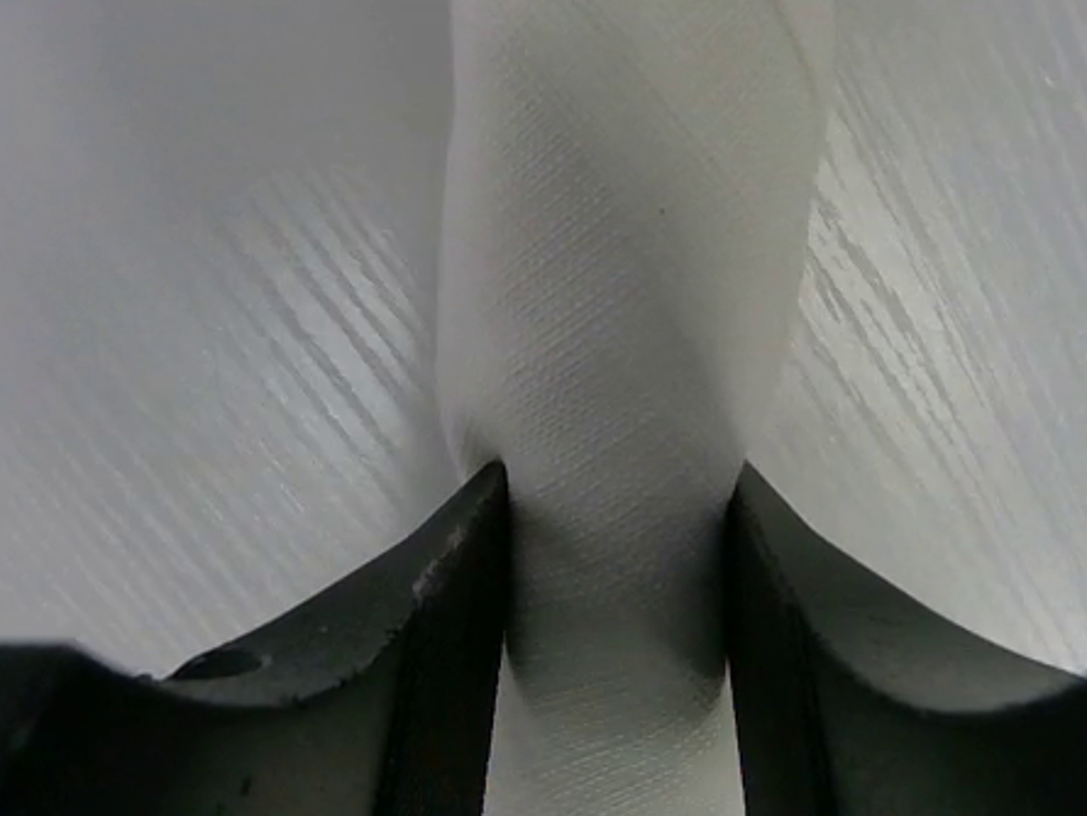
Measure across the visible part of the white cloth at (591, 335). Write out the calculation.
True span ≈ 5.1 cm
Edge pixels: (440, 335), (785, 337)
Apparent span = sqrt((785 - 440)^2 + (337 - 335)^2) = 345 px
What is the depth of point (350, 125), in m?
0.13
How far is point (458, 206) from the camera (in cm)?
13.4
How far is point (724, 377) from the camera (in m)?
0.14
